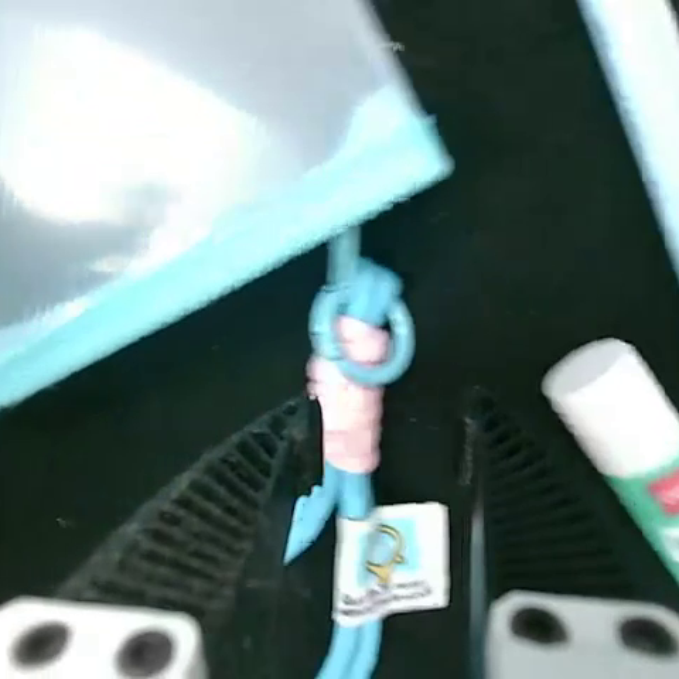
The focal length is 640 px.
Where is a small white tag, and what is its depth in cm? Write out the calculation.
Pixel: (391, 555)
Edges: (335, 565), (447, 562)
Span in pixels = √((447 - 335)² + (565 - 562)²) = 112 px
Physical span ≈ 2.8 cm
Distance = focal length · physical span / span in pixels = 640 · 2.8 / 112 = 16.0 cm
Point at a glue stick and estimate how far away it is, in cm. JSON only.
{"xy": [604, 392], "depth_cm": 12.7}
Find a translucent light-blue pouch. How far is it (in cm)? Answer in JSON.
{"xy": [126, 156], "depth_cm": 13.6}
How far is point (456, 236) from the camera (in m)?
0.139
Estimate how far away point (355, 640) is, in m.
0.163
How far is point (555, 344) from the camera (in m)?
0.144
